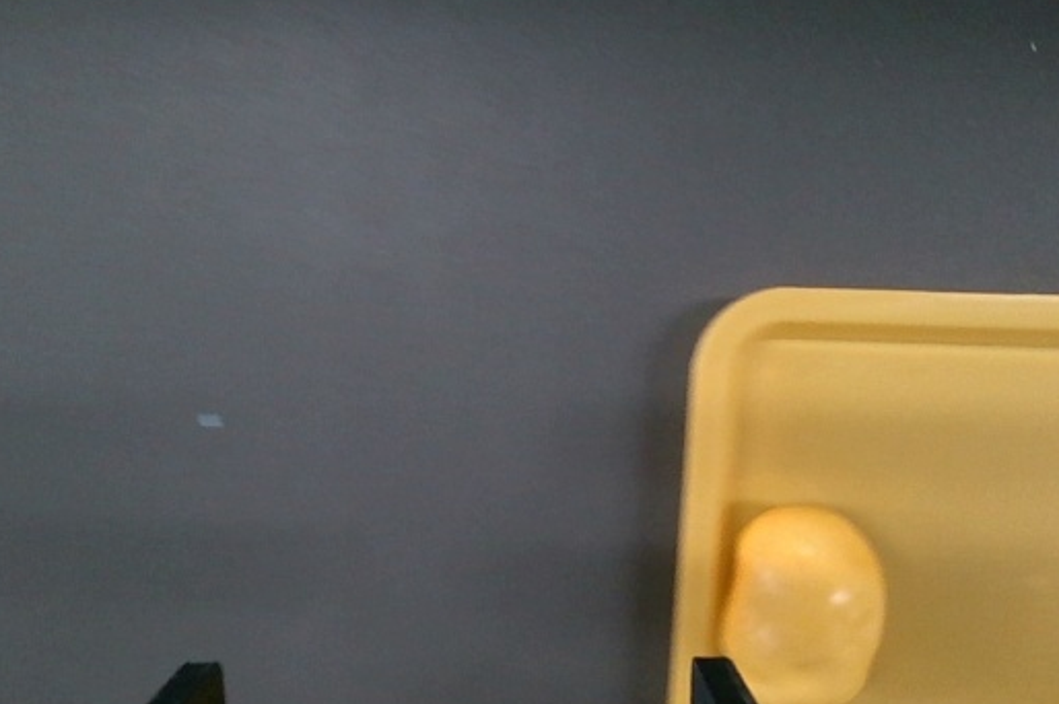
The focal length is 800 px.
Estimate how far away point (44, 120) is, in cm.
37.6
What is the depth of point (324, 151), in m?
0.366
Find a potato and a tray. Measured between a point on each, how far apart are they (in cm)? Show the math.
Potato: at (802, 608), depth ≈ 32.5 cm
Tray: at (961, 381), depth ≈ 35.3 cm
Difference in the image plane ≈ 12.4 cm
Depth difference = 35.3 − 32.5 = 2.8 cm
Straight-line distance = √(difference in the image plane² + depth difference²) = √(12.4² + 2.8²) = 12.7 cm
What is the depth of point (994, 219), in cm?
34.2
